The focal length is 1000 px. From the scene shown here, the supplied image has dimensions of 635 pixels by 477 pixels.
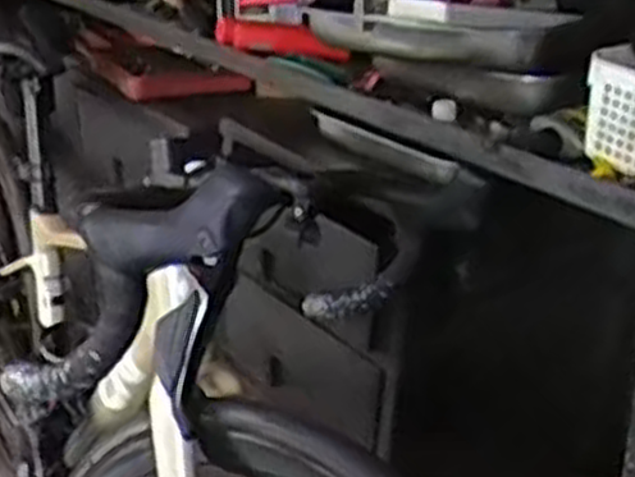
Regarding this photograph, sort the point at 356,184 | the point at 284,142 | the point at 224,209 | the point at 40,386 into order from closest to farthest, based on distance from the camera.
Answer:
the point at 224,209, the point at 40,386, the point at 356,184, the point at 284,142

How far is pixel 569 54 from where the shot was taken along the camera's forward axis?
0.96 m

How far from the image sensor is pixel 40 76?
1.18 metres

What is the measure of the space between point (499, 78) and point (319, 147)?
30.0 cm

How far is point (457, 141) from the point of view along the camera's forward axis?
833 millimetres

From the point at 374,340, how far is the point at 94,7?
0.60 meters

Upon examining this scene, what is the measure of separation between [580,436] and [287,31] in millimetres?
571

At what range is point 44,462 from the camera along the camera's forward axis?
1.23 metres

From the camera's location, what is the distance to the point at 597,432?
1.16m

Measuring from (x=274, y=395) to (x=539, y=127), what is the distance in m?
0.53

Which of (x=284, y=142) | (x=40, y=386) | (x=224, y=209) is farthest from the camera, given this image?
(x=284, y=142)

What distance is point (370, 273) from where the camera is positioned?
38.05 inches

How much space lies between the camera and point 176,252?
62.6 centimetres

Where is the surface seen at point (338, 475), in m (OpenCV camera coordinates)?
(0.016, 0.183, 0.774)

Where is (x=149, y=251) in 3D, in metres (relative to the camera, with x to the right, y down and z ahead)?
(-0.106, 0.008, 0.631)

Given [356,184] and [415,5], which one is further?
[356,184]

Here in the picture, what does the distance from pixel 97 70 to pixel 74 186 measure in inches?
8.16

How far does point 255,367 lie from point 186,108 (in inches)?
13.20

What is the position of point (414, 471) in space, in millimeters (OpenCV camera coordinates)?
(113, 273, 1175)

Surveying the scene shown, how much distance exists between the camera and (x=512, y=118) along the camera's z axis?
87.1cm

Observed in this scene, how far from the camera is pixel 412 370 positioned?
1164 mm

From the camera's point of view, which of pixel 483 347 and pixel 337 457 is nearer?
pixel 337 457
